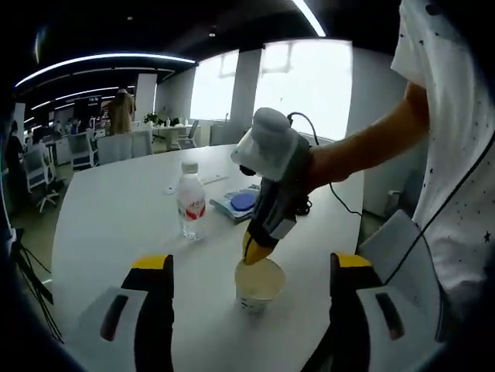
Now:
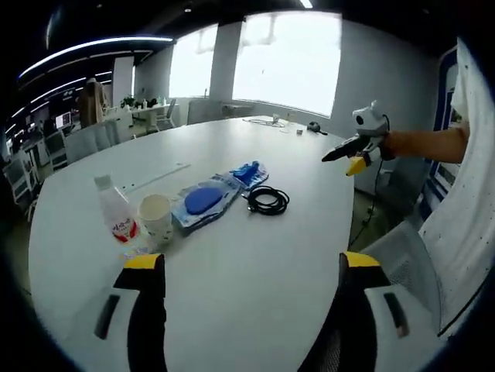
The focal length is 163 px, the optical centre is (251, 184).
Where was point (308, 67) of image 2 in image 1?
[323, 94]
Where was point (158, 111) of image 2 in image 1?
[180, 131]
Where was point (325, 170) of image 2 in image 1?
[339, 187]
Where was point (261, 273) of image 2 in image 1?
[295, 250]
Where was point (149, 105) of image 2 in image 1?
[172, 124]
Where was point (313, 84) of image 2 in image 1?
[328, 111]
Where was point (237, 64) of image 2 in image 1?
[256, 91]
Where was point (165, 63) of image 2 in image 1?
[187, 85]
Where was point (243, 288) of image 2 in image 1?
[284, 259]
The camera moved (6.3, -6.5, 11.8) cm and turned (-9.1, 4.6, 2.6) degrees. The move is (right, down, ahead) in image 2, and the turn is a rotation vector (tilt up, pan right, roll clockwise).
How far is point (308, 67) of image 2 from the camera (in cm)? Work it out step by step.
Match in image 1: (323, 94)
Lens distortion: too large to triangulate
Estimated depth ≈ 182.3 cm
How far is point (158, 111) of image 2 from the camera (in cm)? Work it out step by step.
Match in image 1: (180, 131)
Lens distortion: too large to triangulate
Estimated depth ≈ 293.2 cm
